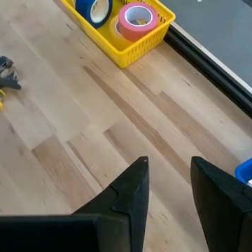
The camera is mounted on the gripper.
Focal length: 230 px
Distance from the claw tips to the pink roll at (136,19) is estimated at 297 millimeters.
